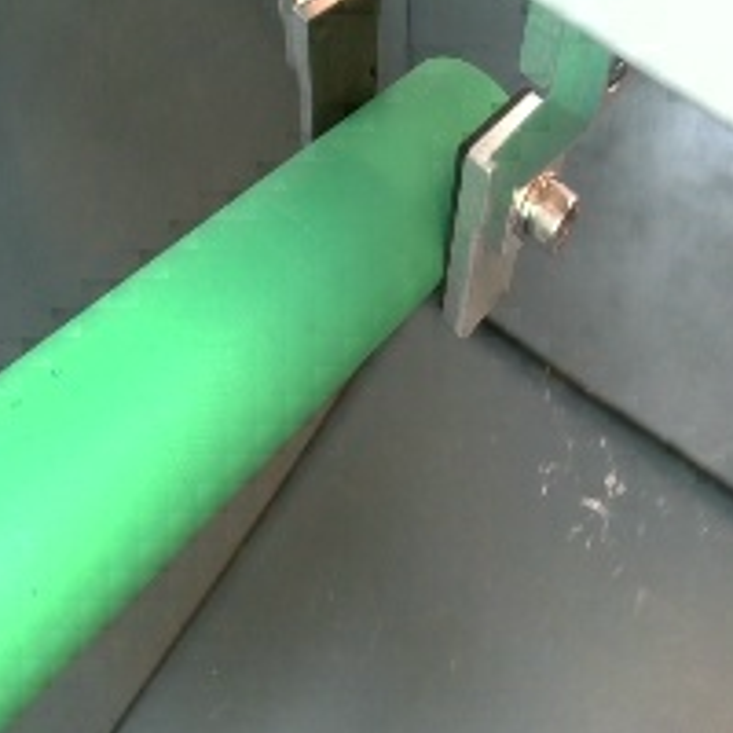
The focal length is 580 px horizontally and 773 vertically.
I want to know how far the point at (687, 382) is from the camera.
The camera is 11.4 inches from the point at (687, 382).
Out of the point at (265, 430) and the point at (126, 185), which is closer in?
The point at (265, 430) is nearer.
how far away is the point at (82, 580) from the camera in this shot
The camera is 4.0 inches from the point at (82, 580).
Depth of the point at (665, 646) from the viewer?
Approximately 10.3 inches.
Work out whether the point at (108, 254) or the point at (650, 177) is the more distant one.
It's the point at (650, 177).
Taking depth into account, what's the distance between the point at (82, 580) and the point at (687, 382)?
It's about 11.2 inches.
